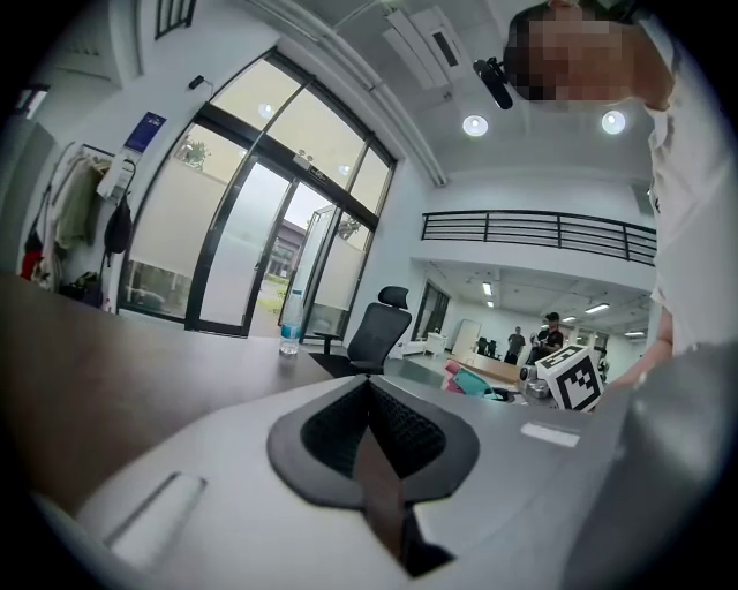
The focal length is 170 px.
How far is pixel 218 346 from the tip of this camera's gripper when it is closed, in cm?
52.3

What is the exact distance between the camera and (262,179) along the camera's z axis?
1876mm

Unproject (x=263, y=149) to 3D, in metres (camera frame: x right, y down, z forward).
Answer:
(-1.383, -1.879, 1.703)

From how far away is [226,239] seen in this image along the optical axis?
175.0cm

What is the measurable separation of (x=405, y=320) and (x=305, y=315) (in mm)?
1898

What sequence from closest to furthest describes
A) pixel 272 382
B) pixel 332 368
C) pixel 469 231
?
pixel 272 382, pixel 332 368, pixel 469 231

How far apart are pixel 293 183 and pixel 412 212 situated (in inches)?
107.49

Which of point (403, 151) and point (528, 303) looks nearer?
point (403, 151)

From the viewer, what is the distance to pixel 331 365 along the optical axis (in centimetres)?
118.2

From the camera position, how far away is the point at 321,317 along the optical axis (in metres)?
3.040

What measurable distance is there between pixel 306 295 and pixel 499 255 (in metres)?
3.640

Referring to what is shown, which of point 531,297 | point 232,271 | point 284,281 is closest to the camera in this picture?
point 232,271

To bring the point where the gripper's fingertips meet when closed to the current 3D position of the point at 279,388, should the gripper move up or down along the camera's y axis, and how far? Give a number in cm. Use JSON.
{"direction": "down", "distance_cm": 16.3}

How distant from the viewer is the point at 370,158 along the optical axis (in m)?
3.120

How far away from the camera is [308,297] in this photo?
267.6 cm

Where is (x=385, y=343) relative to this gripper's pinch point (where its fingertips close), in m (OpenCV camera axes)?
(0.120, 0.346, 1.192)

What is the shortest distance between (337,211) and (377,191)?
4.222 feet

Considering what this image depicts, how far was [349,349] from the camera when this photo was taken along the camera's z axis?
151.7 cm

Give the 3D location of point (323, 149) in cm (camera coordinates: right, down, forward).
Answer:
(-74.4, -234.3, 234.7)

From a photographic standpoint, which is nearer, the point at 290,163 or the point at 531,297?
the point at 290,163

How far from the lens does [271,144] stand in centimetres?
174.7

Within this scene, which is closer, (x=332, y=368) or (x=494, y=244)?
(x=332, y=368)

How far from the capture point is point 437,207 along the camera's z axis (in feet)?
13.473

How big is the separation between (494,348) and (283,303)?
7177 mm

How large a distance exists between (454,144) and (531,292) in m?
4.333

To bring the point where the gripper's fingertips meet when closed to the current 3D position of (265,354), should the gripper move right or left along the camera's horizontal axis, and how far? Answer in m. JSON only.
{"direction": "left", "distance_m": 0.321}

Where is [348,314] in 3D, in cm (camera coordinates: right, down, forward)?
(-40.1, 44.3, 345.3)
